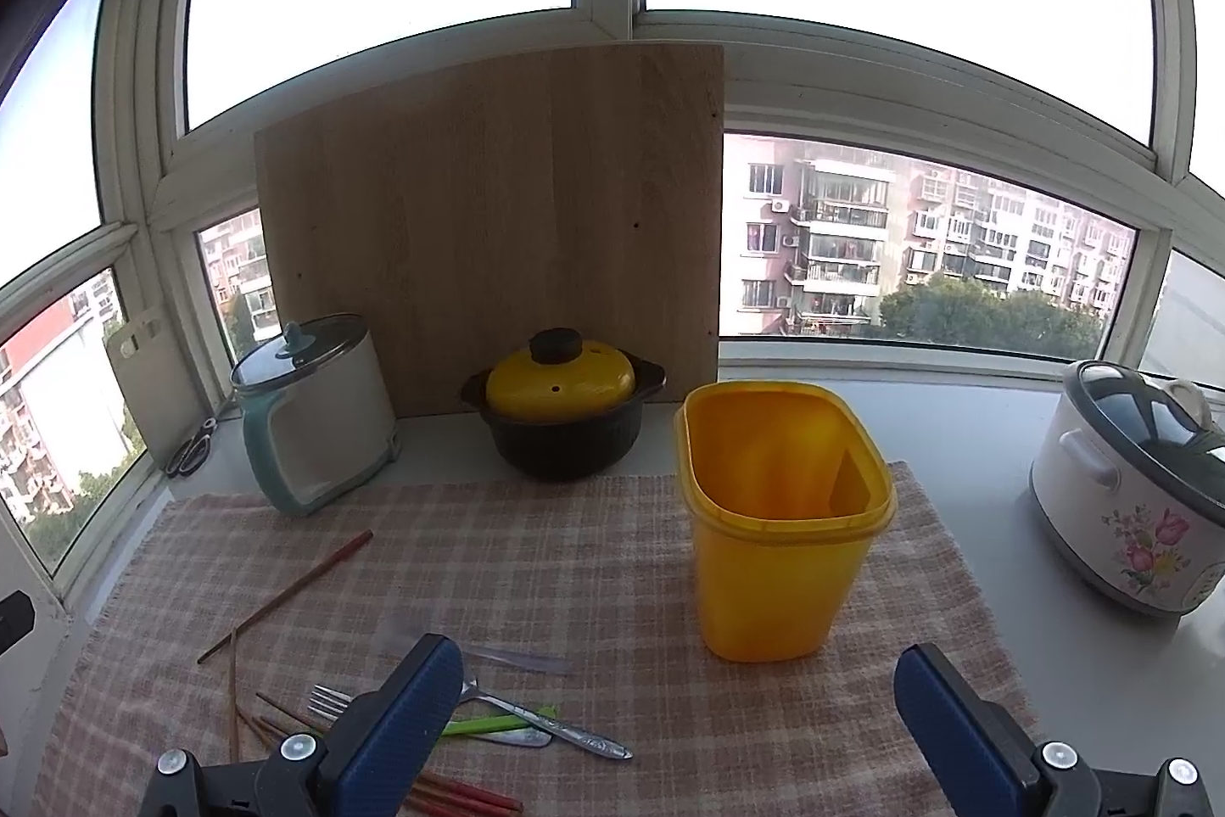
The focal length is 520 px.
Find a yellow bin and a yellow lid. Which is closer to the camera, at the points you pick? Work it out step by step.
Yellow bin: at (785, 481), depth ≈ 39.3 cm
Yellow lid: at (567, 377), depth ≈ 45.2 cm
Compare the depths: 39.3 < 45.2
Answer: yellow bin
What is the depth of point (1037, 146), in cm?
43.9
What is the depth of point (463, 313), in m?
0.53
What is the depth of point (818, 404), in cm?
35.0
